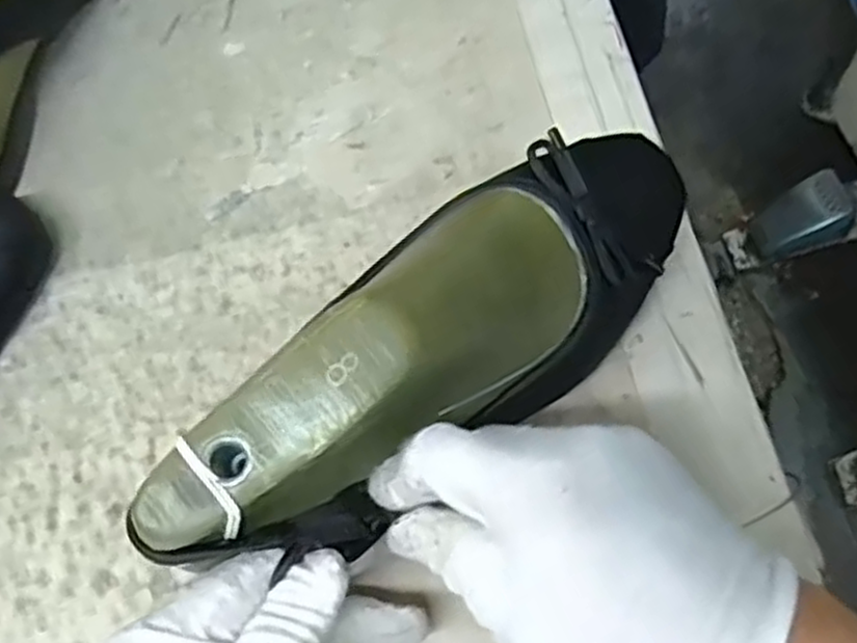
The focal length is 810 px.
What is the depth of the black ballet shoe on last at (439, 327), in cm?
29.2
